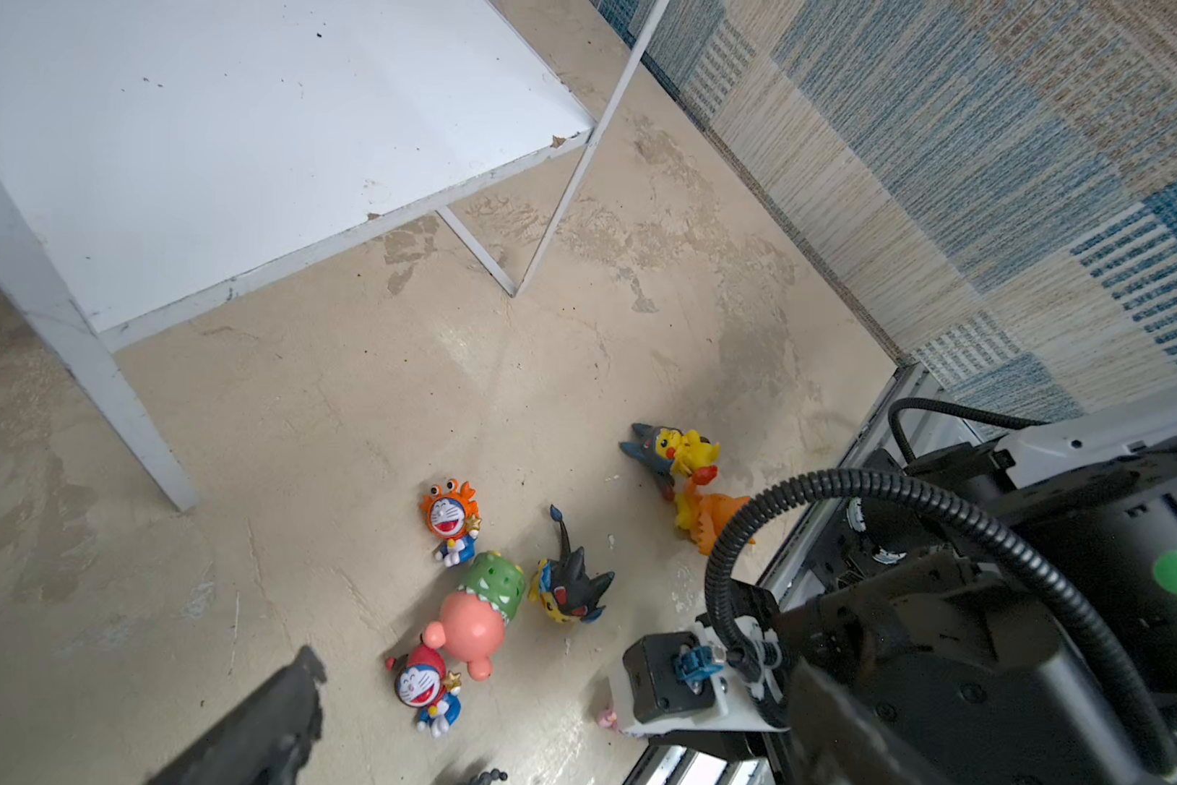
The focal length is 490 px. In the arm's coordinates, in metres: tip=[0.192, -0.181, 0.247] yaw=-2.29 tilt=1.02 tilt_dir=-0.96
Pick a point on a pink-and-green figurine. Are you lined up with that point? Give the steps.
Pink-and-green figurine: pixel (482, 616)
Spot straight below the gripper: (411, 706)
Error right in the picture ≈ 0.031 m
Error up in the picture ≈ 0.043 m
Picture right, in the arm's axes = (cos(yaw), sin(yaw)) = (cos(-2.29), sin(-2.29)) = (-0.659, -0.752)
Picture up, in the arm's axes = (-sin(yaw), cos(yaw)) = (0.752, -0.659)
Move = error right × picture right + error up × picture up = 0.031 × (-0.659, -0.752) + 0.043 × (0.752, -0.659) = (0.012, -0.052) m
New position = tip + move = (0.192, -0.181) + (0.012, -0.052) = (0.204, -0.233) m
Length of the move = √(0.012² + (-0.052)²) = 0.053 m
Lined up (within 0.02 m)? 0.053 ≥ 0.02, so no
